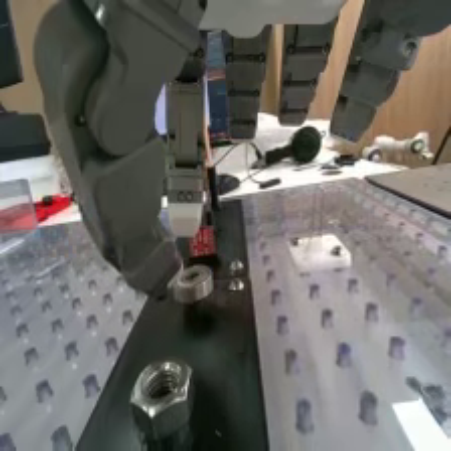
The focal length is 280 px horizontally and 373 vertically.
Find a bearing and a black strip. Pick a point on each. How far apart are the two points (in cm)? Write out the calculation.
Bearing: at (194, 284), depth ≈ 14.8 cm
Black strip: at (226, 347), depth ≈ 13.0 cm
Gap across the image ≈ 2.6 cm
Depth gap = 14.8 − 13.0 = 1.8 cm
Distance = √(gap across the image² + depth gap²) = √(2.6² + 1.8²) = 3.2 cm
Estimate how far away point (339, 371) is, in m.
0.12
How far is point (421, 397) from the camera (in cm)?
10.4
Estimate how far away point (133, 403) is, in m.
0.09
